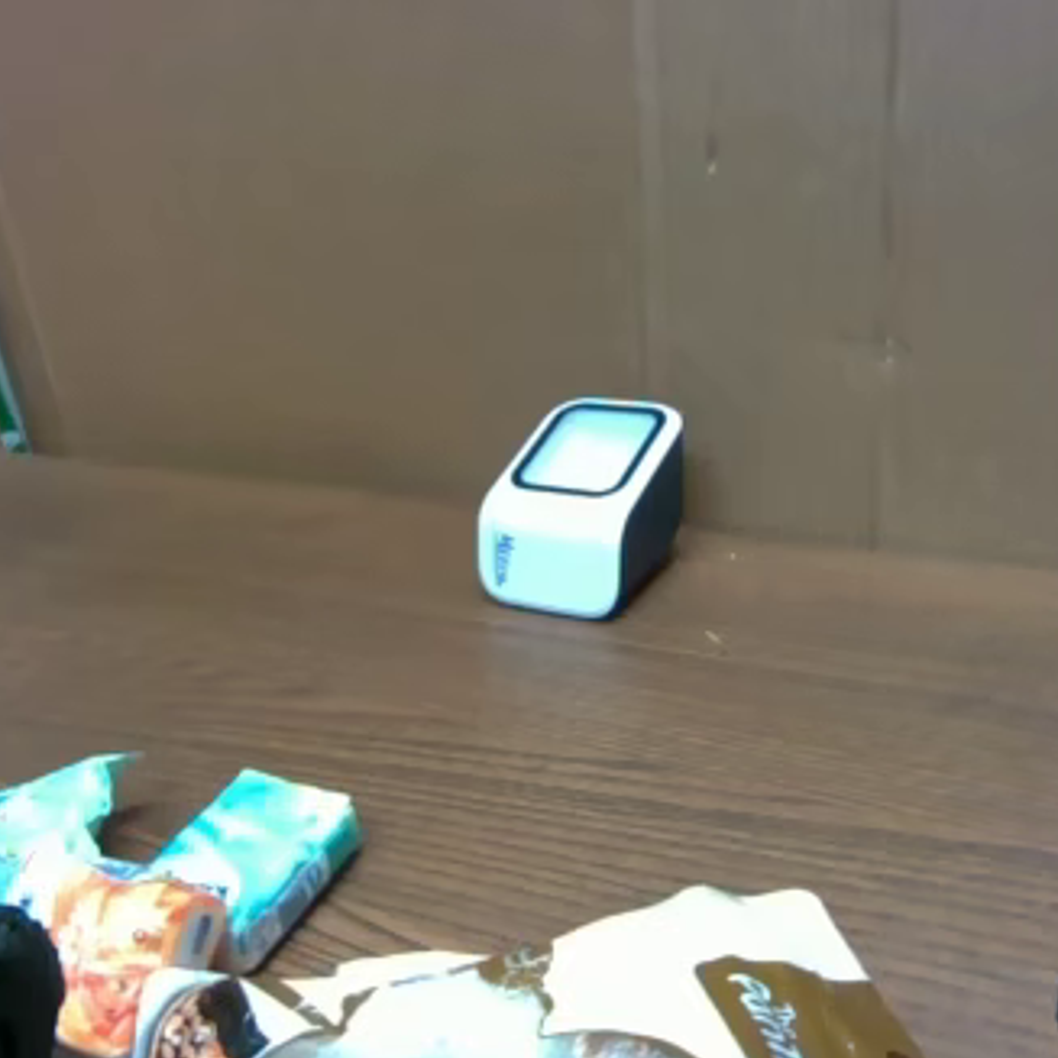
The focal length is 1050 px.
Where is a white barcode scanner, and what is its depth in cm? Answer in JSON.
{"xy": [580, 519], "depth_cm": 56.0}
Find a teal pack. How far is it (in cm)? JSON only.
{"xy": [263, 852], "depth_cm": 37.1}
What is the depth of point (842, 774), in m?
0.430
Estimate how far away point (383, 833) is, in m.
0.421
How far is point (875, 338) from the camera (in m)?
0.587
